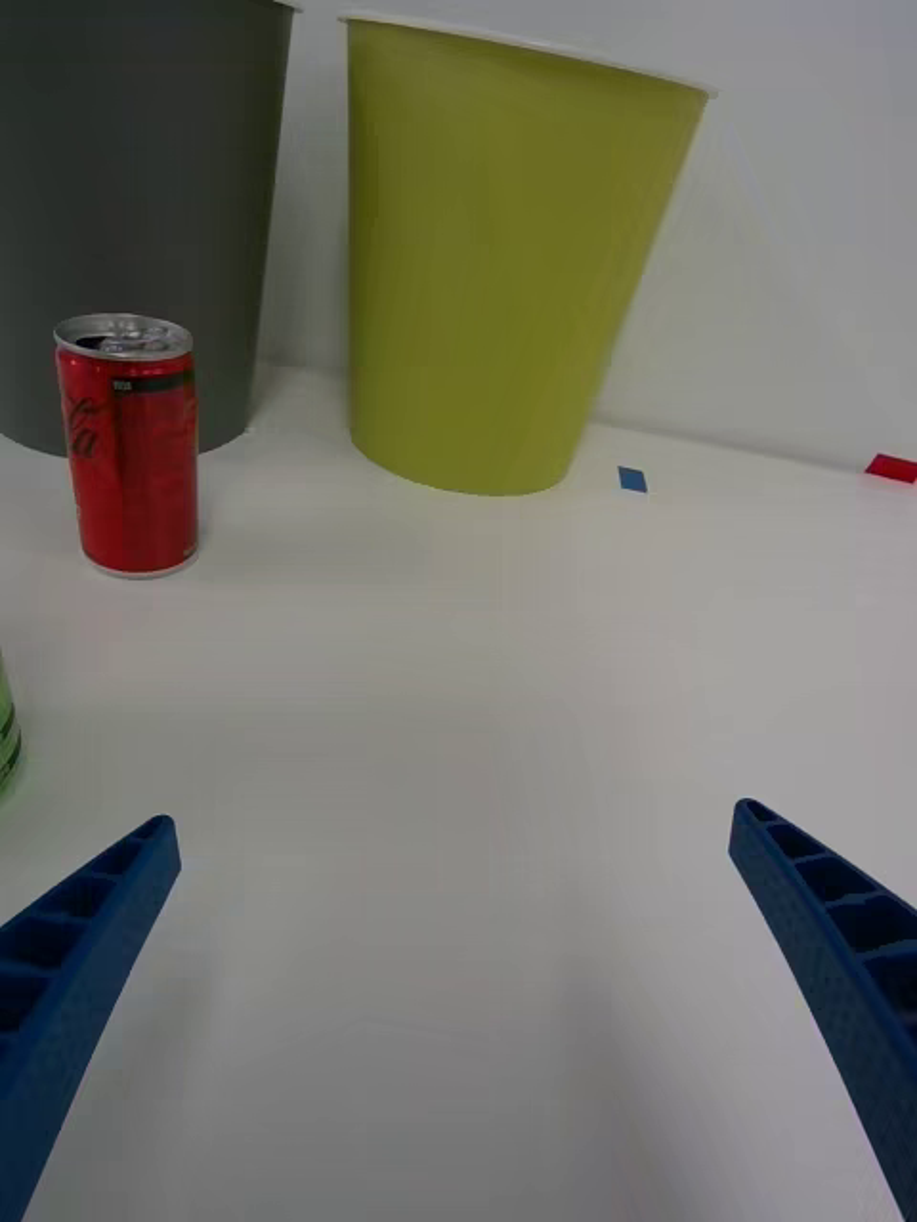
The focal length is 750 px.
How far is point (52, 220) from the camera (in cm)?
34.4
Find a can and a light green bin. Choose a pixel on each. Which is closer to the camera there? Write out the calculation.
Can: at (128, 405), depth ≈ 29.4 cm
Light green bin: at (497, 239), depth ≈ 37.2 cm
Depths: 29.4 < 37.2
Closer: can
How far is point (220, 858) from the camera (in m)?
0.235
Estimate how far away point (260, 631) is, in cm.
32.7
